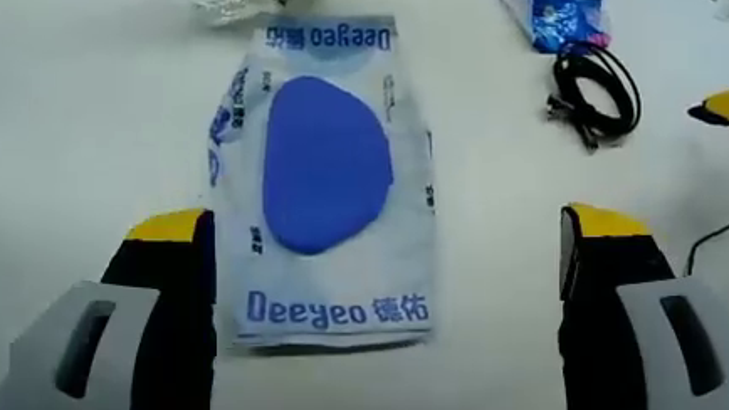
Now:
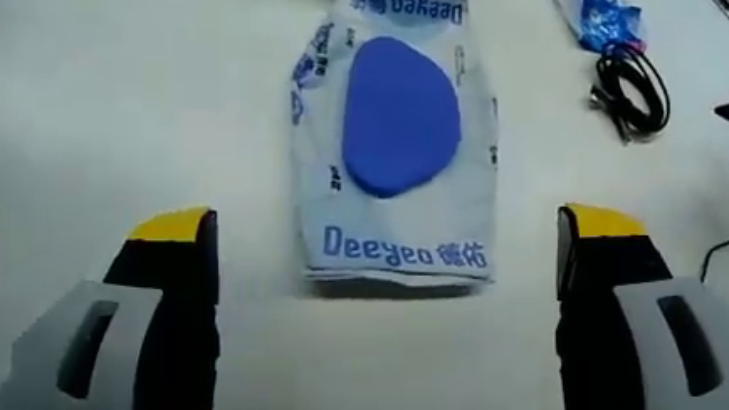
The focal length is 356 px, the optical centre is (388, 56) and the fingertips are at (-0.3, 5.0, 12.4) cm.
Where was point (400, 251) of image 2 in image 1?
[329, 311]
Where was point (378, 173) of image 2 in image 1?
[302, 230]
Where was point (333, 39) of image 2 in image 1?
[248, 86]
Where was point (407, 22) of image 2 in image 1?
[328, 56]
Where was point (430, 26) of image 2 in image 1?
[354, 56]
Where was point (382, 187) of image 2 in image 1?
[306, 245]
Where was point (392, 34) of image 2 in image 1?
[311, 72]
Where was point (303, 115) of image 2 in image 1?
[219, 174]
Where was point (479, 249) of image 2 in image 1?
[420, 300]
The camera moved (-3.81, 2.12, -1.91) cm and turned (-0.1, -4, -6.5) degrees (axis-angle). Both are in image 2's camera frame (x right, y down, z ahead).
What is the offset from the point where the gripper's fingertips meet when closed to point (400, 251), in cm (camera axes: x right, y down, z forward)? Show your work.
Match in image 1: (329, 311)
Lens distortion: too large to triangulate
Estimated depth ≈ 15.7 cm
Right of the camera ≈ 0.6 cm
Down from the camera ≈ 9.6 cm
Offset = (right, down, depth) − fingertips = (0.6, 9.6, 15.7) − (-0.3, 5.0, 12.4) = (0.9, 4.6, 3.3) cm
Would closing now pinch that exact spot? no
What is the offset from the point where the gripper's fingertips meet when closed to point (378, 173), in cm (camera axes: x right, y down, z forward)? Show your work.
Match in image 1: (302, 230)
Lens distortion: too large to triangulate
Estimated depth ≈ 18.7 cm
Right of the camera ≈ -0.5 cm
Down from the camera ≈ 6.4 cm
Offset = (right, down, depth) − fingertips = (-0.5, 6.4, 18.7) − (-0.3, 5.0, 12.4) = (-0.2, 1.4, 6.3) cm
Would closing now pinch that exact spot? no
